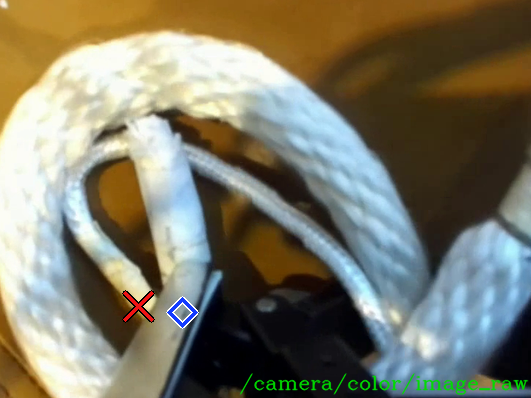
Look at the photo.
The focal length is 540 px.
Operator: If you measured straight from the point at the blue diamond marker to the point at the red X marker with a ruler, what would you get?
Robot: 1.2 inches
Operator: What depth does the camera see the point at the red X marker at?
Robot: 5.5 inches
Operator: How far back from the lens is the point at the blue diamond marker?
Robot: 4.5 inches
